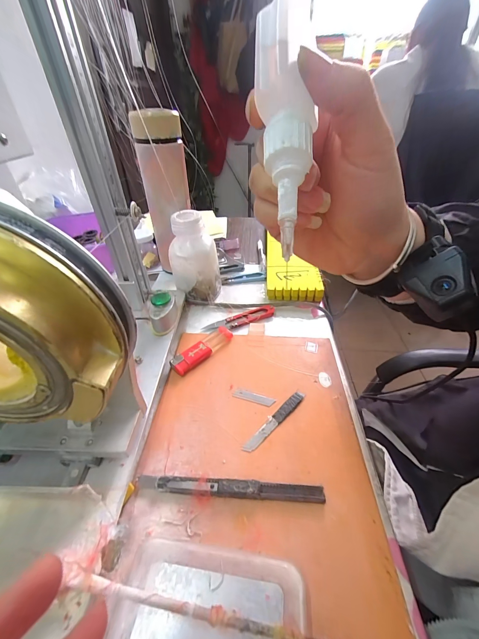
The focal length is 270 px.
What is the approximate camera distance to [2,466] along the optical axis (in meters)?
0.20

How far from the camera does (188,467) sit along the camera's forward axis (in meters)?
0.22

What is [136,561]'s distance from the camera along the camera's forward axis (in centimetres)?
17.6

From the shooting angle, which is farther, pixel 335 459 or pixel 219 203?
pixel 219 203

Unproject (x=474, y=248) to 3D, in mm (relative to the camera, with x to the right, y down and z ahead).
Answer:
(176, -53, 200)

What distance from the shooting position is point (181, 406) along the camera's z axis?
0.27 meters

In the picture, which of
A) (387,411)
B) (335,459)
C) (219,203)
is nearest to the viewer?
(335,459)

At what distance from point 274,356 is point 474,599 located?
0.750 feet

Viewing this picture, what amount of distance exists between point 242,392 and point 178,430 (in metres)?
0.07

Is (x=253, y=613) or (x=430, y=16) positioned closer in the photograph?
(x=253, y=613)

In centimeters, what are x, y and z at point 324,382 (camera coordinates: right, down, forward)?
(9.0, 6.7, 28.4)

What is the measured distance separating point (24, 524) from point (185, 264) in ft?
0.92

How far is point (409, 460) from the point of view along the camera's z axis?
293mm

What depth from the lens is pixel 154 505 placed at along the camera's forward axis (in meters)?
0.20

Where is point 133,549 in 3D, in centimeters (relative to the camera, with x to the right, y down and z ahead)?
(-7.2, 15.6, 18.1)

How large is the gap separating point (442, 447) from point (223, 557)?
9.02 inches

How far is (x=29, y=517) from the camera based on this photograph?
17.8 cm

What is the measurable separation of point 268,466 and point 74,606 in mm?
141

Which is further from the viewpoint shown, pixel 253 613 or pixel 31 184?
pixel 31 184

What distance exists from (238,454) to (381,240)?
197mm

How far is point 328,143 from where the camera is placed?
0.14 metres

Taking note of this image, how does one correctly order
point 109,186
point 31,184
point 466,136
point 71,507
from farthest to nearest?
point 466,136
point 31,184
point 109,186
point 71,507

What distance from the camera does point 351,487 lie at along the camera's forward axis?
20.7 cm
